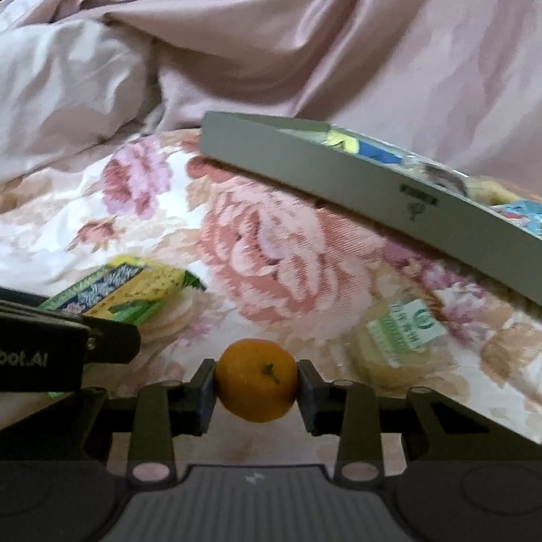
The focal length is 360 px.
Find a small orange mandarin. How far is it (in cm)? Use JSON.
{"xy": [256, 379], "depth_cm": 11.8}
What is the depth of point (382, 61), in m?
0.442
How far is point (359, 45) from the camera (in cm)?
38.3
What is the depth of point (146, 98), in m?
0.412
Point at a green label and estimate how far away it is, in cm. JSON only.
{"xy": [400, 338], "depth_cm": 18.4}
